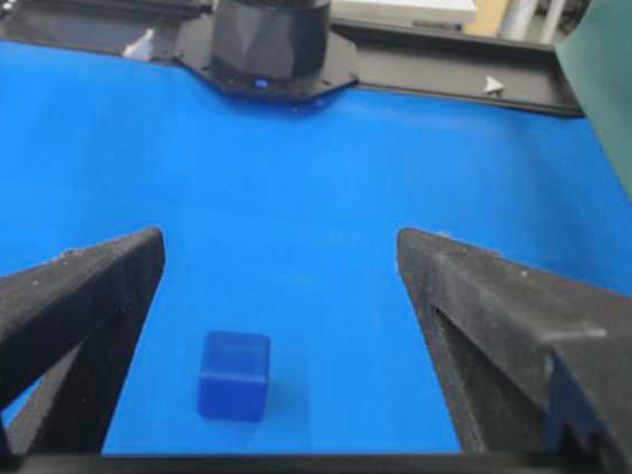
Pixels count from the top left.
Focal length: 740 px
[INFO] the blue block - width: 3.9cm
